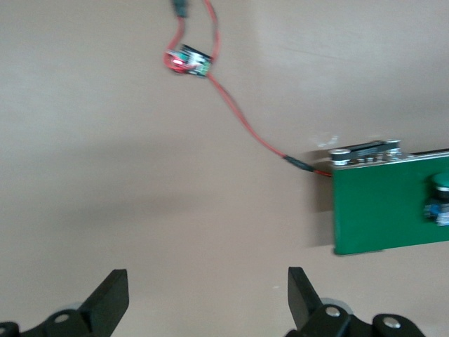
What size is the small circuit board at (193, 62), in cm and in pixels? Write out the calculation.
Actual span ≈ 6.5 cm
Opposite edges: (170, 51), (208, 70)
Apparent span = √((208 − 170)² + (70 − 51)²) = 42 px
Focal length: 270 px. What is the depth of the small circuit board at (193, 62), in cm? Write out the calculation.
Distance = focal length × actual span ÷ apparent span = 270 × 6.5 ÷ 42 = 41.8 cm
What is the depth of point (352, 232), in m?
0.442
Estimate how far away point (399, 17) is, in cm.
42.7
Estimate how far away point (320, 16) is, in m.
0.422
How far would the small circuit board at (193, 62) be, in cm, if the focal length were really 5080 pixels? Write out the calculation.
Distance = focal length × actual span ÷ apparent span = 5080 × 6.5 ÷ 42 = 786.2 cm
